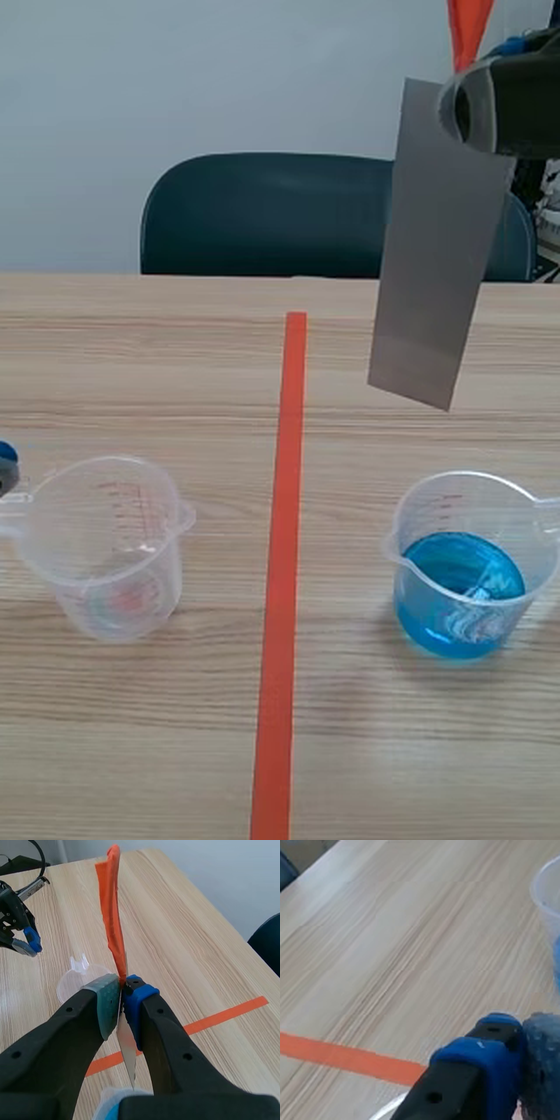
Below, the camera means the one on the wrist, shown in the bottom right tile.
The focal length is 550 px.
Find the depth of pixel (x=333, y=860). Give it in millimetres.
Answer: I'd say 675 mm.
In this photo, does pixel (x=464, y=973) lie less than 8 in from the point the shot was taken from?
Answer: No
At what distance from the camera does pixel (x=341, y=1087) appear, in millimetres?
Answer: I'd estimate 373 mm.
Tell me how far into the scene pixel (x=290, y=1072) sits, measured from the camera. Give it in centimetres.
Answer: Its depth is about 40.0 cm.
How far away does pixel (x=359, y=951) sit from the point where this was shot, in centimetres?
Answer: The camera is 50.2 cm from pixel (x=359, y=951).
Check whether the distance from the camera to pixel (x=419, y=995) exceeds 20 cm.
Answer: Yes
